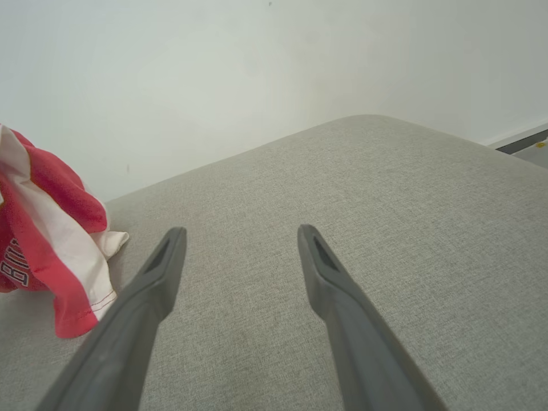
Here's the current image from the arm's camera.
[request] How far apart, point to point, are the point at (405, 266) and the point at (355, 251)?
A) 4 cm
B) 2 cm
[reply] A)
[request] How far apart, point to point, are the point at (494, 84) and the point at (444, 65)?
A) 17 cm
B) 8 cm
[reply] A)
[request] How far apart, point to point, are the point at (73, 198) and the point at (124, 249)?
A) 16 cm
B) 7 cm
[reply] B)
[request] Which object lies further away from the lens, the point at (183, 119) or the point at (494, 84)?
A) the point at (494, 84)
B) the point at (183, 119)
[reply] A)
[request] 20 cm — is the point at (124, 249) closer than that to the camera?
A) Yes
B) No
[reply] B)
